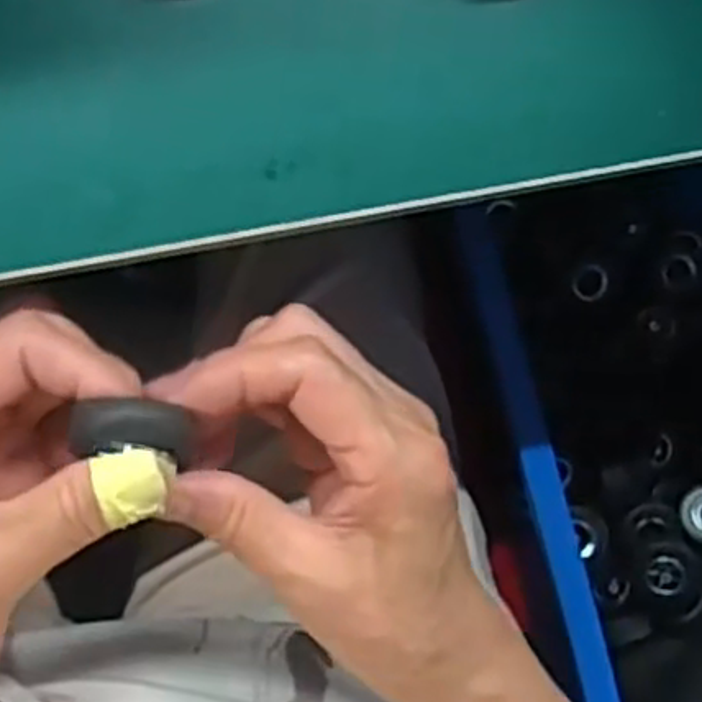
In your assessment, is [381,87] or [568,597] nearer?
[381,87]

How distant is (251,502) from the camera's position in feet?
1.062

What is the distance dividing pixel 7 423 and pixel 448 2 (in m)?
0.198

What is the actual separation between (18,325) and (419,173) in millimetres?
132

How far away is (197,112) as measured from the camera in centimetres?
31.7

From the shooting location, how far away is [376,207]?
32.8cm

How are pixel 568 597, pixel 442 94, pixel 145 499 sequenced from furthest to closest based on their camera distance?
pixel 568 597, pixel 442 94, pixel 145 499

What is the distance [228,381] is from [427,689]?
121 mm

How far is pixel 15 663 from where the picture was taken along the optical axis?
15.45 inches

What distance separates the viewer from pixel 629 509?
1.985 ft

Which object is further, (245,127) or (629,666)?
(629,666)

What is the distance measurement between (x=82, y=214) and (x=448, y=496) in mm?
141

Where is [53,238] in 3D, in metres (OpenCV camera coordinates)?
(-0.089, -0.034, 0.306)

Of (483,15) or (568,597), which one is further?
(568,597)

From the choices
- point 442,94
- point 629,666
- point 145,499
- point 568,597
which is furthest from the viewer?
point 629,666

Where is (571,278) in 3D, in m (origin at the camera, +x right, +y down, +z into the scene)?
(0.127, -0.042, 0.603)

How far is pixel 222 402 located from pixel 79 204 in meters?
0.074

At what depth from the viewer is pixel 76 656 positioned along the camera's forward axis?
0.399 meters

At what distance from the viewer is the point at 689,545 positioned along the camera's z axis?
1.953ft

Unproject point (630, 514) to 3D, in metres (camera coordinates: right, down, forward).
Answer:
(0.159, 0.093, 0.605)

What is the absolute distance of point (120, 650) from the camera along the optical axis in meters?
0.402

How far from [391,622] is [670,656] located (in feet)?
1.090

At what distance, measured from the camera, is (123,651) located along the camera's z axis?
1.321 ft
